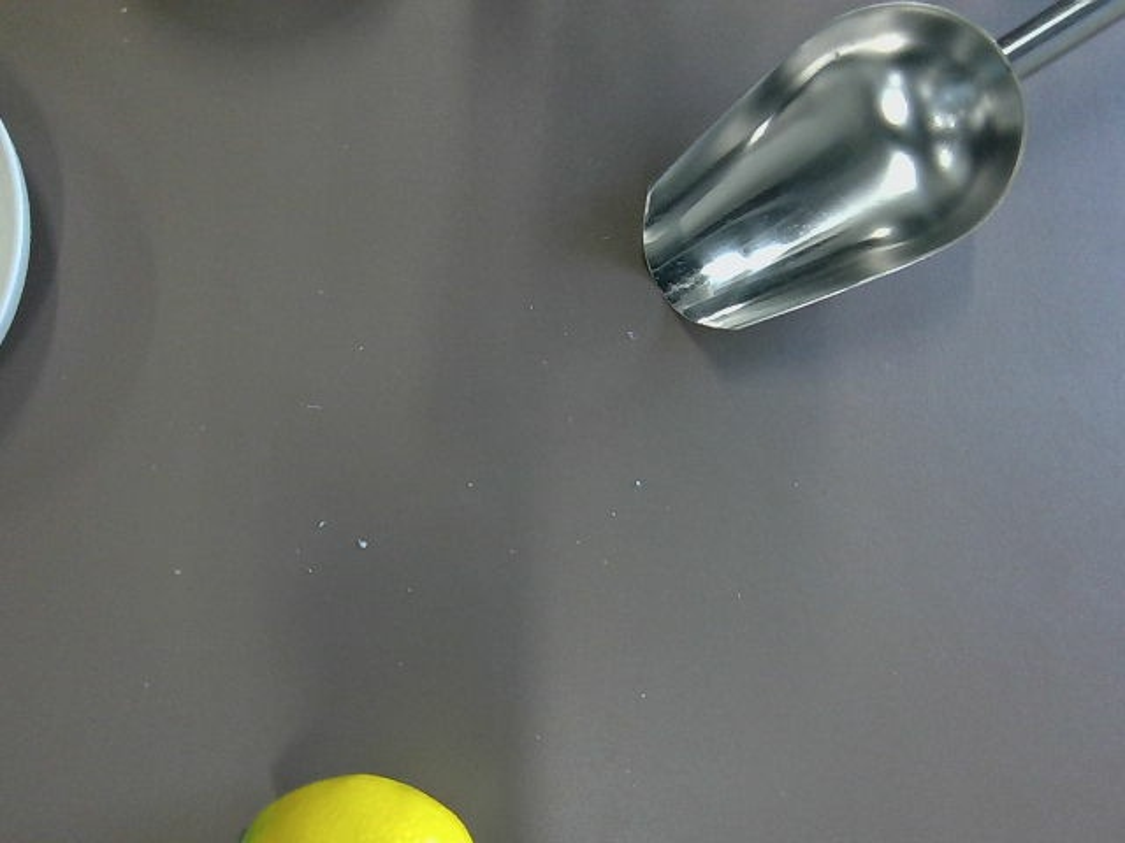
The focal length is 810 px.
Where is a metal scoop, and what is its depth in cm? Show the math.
Location: (869, 153)
Opposite edges: (803, 46), (966, 230)
Apparent size = √((966 - 803)² + (230 - 46)²) = 246 px
Physical size ≈ 9.6 cm
Distance from the camera = focal length · physical size / apparent size = 810 · 9.6 / 246 = 31.6 cm
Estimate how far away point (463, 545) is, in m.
0.345
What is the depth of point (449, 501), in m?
0.346
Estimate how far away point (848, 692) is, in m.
0.335
